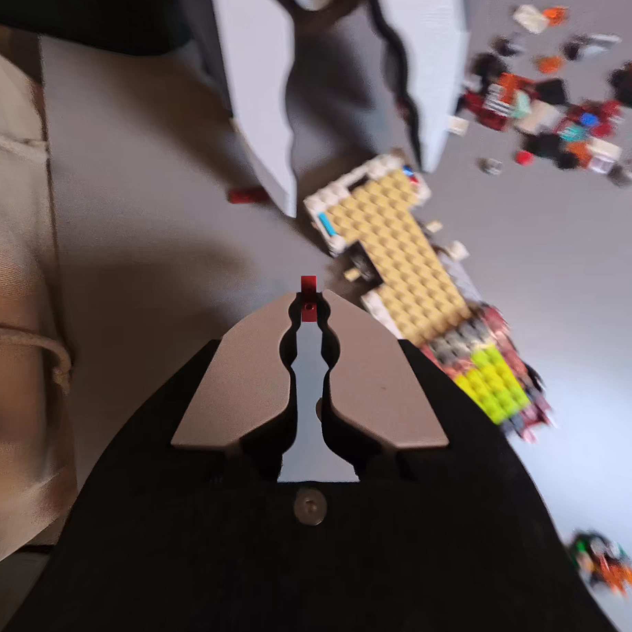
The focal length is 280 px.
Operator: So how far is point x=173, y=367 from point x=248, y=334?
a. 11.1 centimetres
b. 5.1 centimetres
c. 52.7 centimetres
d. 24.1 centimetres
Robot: a
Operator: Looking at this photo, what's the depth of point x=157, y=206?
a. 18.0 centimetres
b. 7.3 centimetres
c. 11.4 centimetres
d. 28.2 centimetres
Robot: a
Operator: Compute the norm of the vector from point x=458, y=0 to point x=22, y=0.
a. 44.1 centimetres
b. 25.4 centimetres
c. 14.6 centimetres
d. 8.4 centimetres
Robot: b
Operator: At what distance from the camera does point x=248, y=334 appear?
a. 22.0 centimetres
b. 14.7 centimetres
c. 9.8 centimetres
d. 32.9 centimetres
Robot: c
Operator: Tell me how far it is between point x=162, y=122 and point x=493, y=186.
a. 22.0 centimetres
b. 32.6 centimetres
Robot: a
